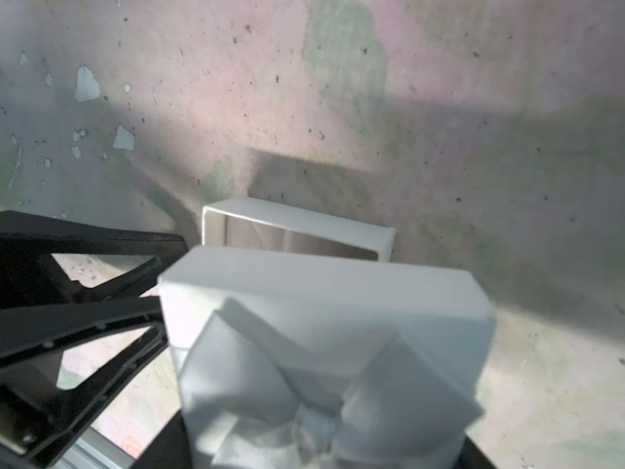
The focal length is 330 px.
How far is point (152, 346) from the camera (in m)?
0.137
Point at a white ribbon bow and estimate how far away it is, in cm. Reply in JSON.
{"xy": [398, 429], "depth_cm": 6.4}
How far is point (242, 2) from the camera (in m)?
0.136
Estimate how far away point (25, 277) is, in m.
0.139
